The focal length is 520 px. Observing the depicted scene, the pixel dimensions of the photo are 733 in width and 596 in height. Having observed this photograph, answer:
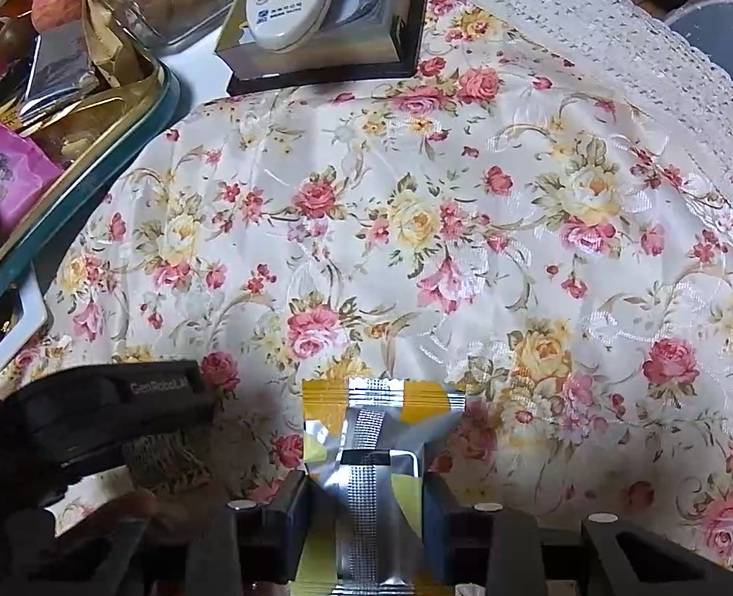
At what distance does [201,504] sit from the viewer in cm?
24.0

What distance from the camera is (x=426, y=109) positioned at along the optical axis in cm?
26.8

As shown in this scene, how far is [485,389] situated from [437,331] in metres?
0.034

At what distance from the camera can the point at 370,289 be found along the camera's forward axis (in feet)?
0.818

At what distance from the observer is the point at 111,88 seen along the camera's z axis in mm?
317

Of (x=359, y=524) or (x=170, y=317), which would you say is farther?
(x=170, y=317)

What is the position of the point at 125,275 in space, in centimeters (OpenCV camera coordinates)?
(-14.2, -1.6, 28.8)

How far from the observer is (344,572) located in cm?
11.9

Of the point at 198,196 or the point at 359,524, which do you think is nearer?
the point at 359,524

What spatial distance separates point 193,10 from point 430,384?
1.142 feet

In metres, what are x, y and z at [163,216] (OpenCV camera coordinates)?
(-0.120, -0.050, 0.295)

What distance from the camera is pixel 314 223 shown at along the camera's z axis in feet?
0.891

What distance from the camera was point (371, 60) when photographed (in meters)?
0.288

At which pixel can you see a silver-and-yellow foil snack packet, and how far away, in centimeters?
(378, 450), 13.3 centimeters

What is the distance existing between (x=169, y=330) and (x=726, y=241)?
0.932 ft

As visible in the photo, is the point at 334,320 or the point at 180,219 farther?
the point at 180,219

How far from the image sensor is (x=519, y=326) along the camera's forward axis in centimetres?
22.2

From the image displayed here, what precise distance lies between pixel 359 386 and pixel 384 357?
0.086 metres
